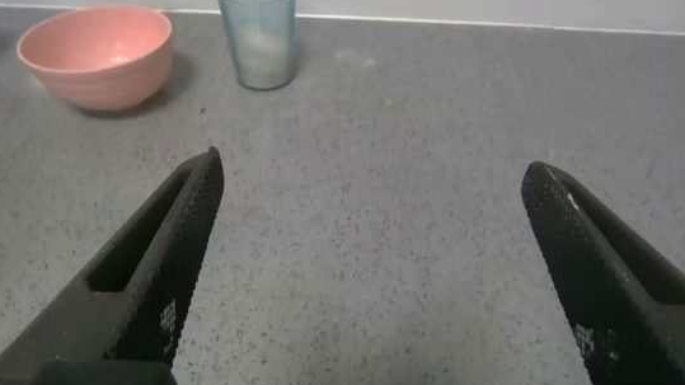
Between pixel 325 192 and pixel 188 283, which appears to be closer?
pixel 188 283

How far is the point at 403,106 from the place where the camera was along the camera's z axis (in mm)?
480

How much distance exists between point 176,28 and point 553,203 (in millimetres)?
622

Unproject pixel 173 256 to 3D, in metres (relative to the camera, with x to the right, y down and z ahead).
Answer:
(-0.036, 0.013, 0.087)

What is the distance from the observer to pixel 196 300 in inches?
11.72

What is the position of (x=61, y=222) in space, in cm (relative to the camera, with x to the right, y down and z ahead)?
(-23.6, 2.6, 34.1)

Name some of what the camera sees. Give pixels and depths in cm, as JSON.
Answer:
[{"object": "bowl", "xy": [95, 54], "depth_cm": 46.9}, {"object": "cup", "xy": [257, 32], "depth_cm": 43.3}]

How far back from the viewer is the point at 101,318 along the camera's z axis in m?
0.069

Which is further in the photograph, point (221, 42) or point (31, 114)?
point (221, 42)

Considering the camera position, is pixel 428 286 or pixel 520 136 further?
pixel 520 136

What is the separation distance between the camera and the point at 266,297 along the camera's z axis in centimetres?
30.2

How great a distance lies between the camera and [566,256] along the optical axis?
0.325 ft

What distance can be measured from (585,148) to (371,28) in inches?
13.49

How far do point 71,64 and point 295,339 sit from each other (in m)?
0.404

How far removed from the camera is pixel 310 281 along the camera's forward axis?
31.3cm

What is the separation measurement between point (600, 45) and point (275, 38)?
0.491 m

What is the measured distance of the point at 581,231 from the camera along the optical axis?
0.093m

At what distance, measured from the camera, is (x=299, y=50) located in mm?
564
